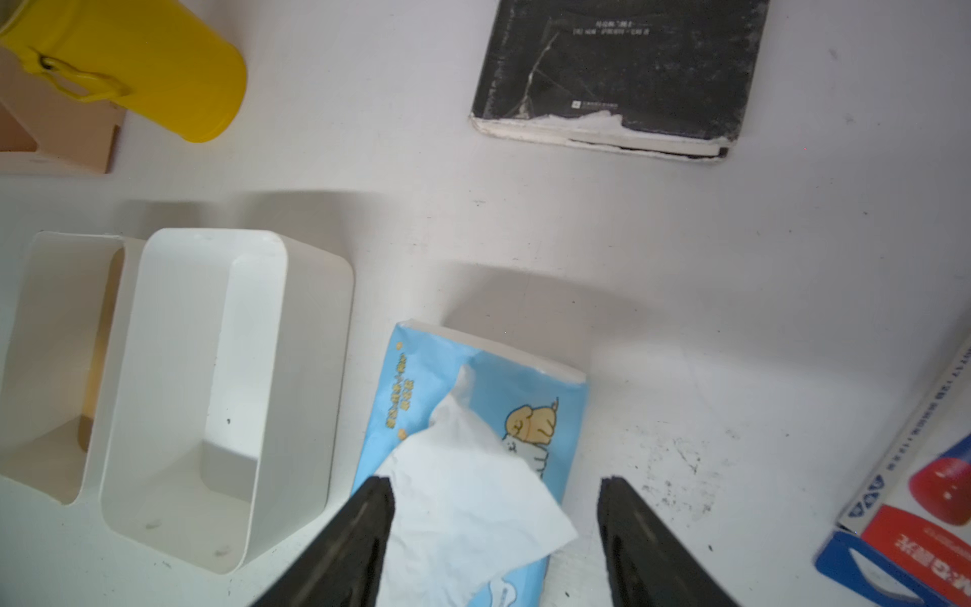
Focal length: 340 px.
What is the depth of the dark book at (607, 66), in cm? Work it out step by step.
True size ~ 14.9 cm
Endpoints: (486, 54), (751, 81)
Size in the image = sqrt((751 - 486)**2 + (81 - 54)**2) = 266 px
Depth = focal length * true size / size in the image = 340 * 14.9 / 266 = 19.0 cm
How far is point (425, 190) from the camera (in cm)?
24.2
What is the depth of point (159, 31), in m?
0.242
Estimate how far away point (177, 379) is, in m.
0.253
